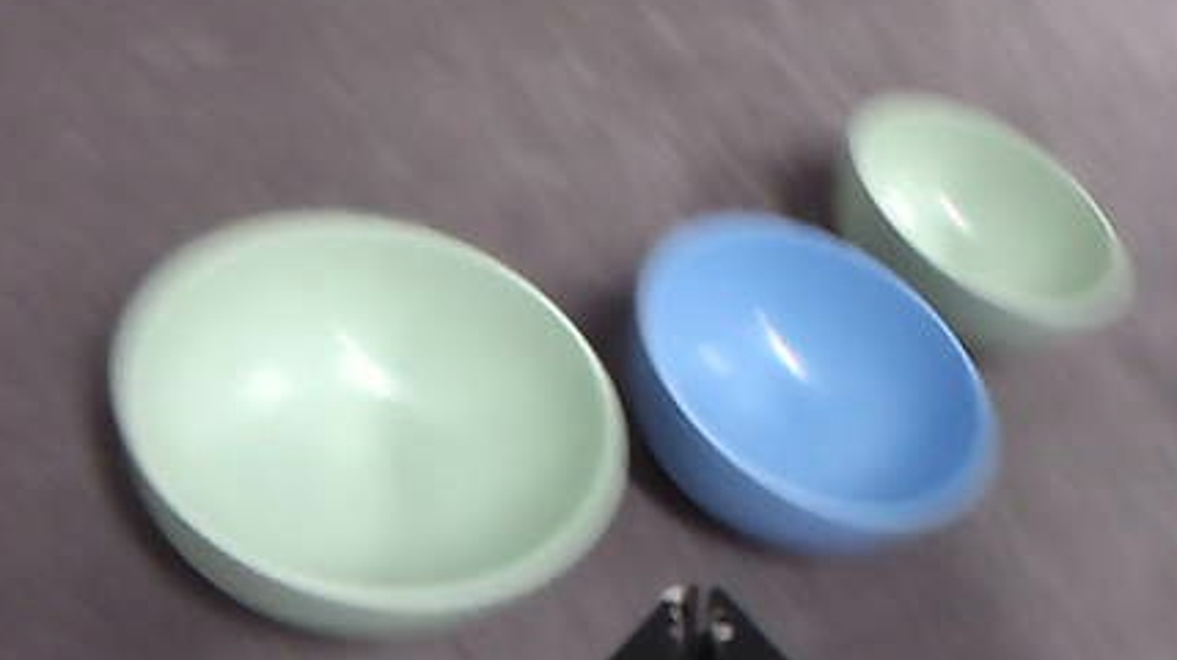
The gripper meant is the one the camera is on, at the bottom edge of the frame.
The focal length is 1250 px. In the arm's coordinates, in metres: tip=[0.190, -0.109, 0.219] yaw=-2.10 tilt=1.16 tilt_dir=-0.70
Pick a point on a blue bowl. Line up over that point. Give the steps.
Blue bowl: pixel (809, 380)
Where the gripper would land: below the picture
Offset right in the picture ≈ 0.131 m
Offset up in the picture ≈ 0.273 m
Picture right, in the arm's axes = (cos(yaw), sin(yaw)) = (cos(-2.10), sin(-2.10)) = (-0.505, -0.863)
Picture up, in the arm's axes = (-sin(yaw), cos(yaw)) = (0.863, -0.505)
Move = offset right * picture right + offset up * picture up = 0.131 * (-0.505, -0.863) + 0.273 * (0.863, -0.505) = (0.169, -0.251) m
Target = tip + move = (0.190, -0.109) + (0.169, -0.251) = (0.359, -0.360) m
Length of the move = sqrt(0.169^2 + (-0.251)^2) = 0.303 m
Lined up before moving (within 0.02 m)? 0.303 >= 0.02, so no
